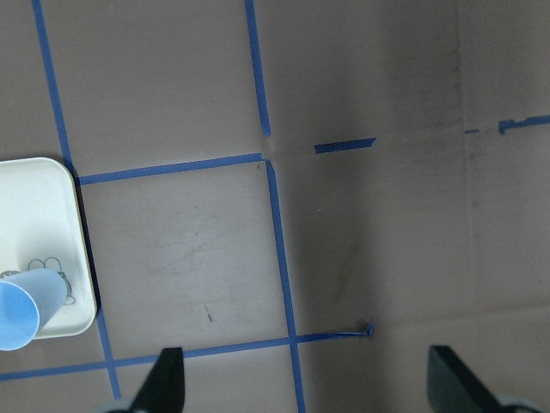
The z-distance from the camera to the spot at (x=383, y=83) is 47.1 cm.
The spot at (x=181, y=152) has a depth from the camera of 47.9 cm.
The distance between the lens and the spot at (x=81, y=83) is 46.5 cm.
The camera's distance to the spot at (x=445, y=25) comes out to 46.2 cm.
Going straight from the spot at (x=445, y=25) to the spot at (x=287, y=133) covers 22.2 cm.
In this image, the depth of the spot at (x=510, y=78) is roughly 47.3 cm.
